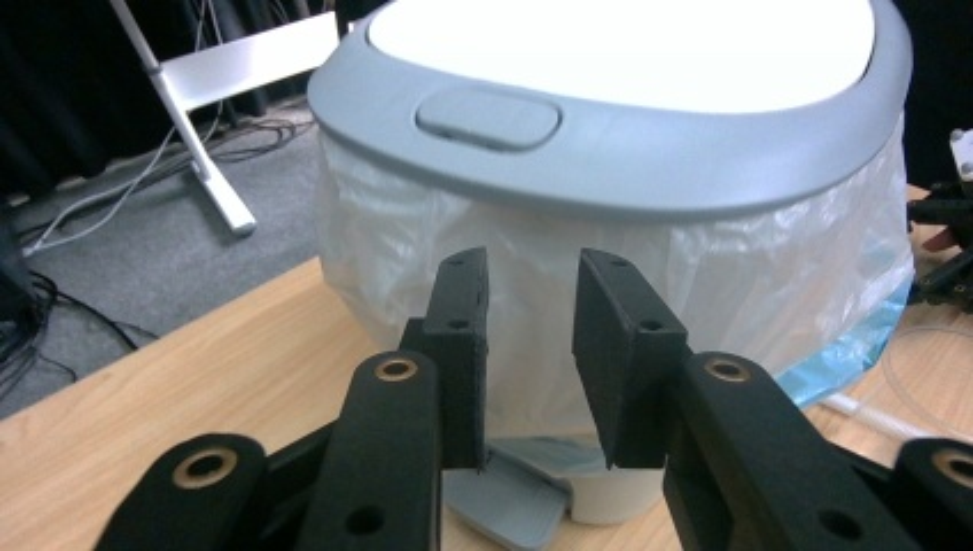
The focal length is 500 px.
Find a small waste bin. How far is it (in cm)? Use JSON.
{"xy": [664, 132], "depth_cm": 12.1}
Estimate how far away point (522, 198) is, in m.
0.119
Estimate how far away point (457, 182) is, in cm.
12.6
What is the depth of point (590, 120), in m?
0.126
